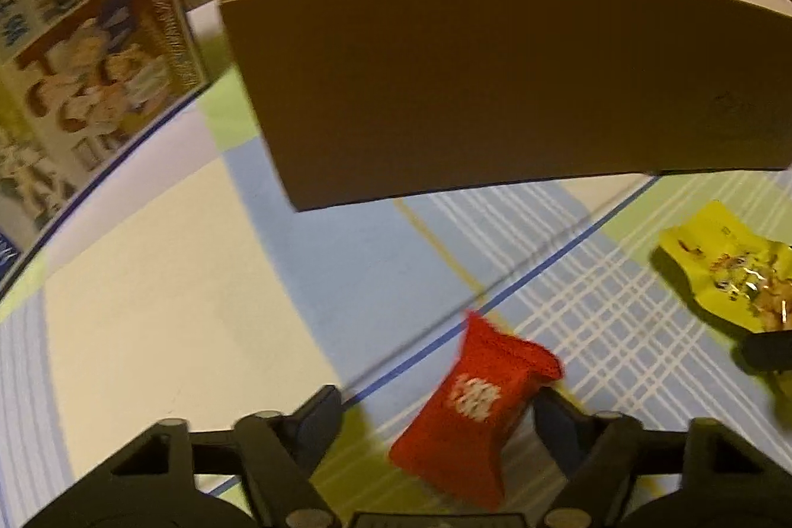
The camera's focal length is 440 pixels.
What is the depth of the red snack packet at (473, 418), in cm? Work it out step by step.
Real size ≈ 6.1 cm
Endpoints: (439, 489), (514, 336)
Size in pixels = √((514 - 439)² + (489 - 336)²) = 170 px
Distance from the camera = focal length × real size / size in pixels = 440 × 6.1 / 170 = 15.8 cm
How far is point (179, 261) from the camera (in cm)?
20.1
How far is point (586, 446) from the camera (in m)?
0.102
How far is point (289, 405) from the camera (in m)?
0.166
